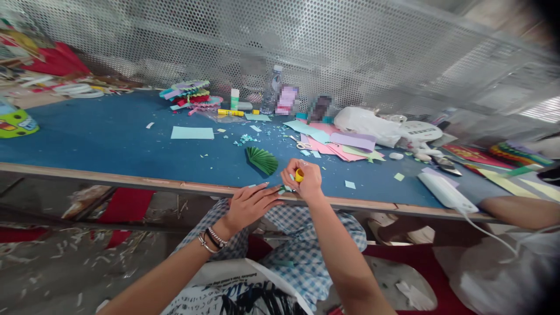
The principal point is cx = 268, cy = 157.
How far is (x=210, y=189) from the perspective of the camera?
0.274 metres

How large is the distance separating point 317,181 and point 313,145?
0.308 meters

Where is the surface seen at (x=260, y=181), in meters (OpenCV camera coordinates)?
(-0.017, 0.072, 0.306)

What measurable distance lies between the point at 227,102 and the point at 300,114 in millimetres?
381

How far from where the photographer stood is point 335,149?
0.499 m

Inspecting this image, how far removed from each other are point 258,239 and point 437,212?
35.06 inches

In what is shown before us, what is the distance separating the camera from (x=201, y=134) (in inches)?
16.11

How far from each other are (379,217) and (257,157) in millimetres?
1719

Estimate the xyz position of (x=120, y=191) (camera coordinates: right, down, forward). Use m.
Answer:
(-1.108, 0.335, 1.023)

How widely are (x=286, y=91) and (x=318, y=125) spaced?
0.245 m

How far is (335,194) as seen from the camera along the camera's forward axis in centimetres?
32.4

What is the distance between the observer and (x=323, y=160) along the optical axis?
43.0cm

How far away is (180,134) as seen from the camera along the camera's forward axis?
1.271ft

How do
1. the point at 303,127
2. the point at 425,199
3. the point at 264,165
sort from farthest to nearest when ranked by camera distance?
the point at 303,127, the point at 425,199, the point at 264,165

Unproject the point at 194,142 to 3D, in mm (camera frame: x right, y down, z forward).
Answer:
(-202, -54, 374)

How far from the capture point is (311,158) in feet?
1.402

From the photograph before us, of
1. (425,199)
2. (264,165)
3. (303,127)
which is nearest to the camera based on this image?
(264,165)

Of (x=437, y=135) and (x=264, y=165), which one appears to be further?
(x=437, y=135)

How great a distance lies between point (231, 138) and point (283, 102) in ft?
1.206

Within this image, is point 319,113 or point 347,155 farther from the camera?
point 319,113

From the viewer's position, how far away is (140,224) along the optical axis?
875 millimetres

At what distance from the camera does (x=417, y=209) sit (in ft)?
1.164

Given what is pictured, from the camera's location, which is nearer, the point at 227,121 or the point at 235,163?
the point at 235,163
